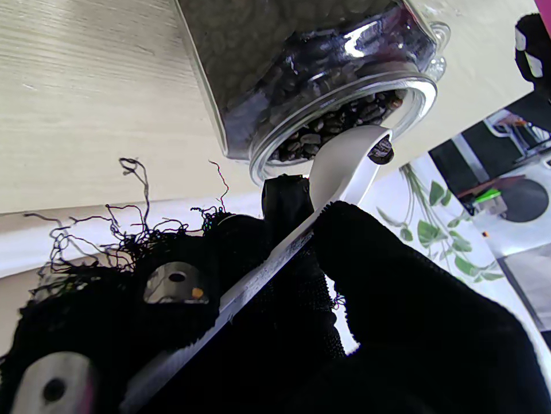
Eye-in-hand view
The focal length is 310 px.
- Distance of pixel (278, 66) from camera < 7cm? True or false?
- False.
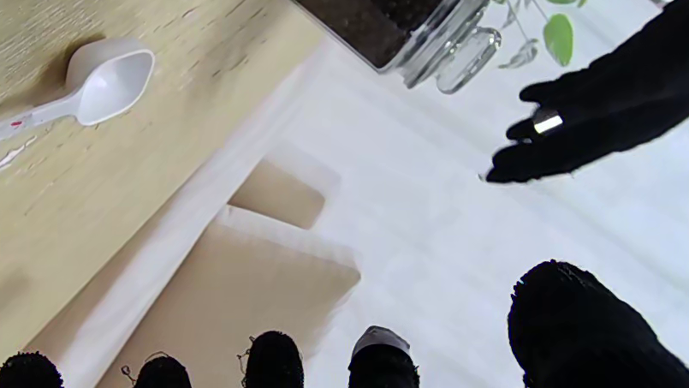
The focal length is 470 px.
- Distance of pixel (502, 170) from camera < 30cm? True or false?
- False.
